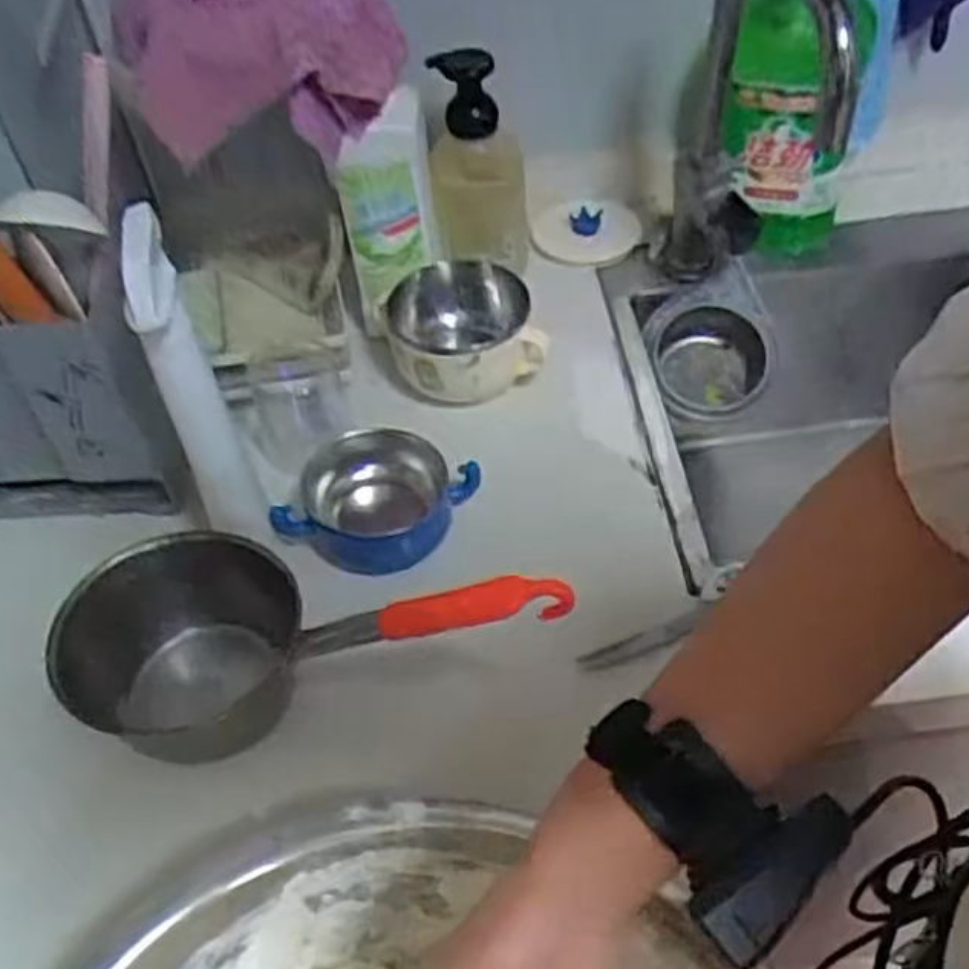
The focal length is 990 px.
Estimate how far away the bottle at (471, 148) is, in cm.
88.3
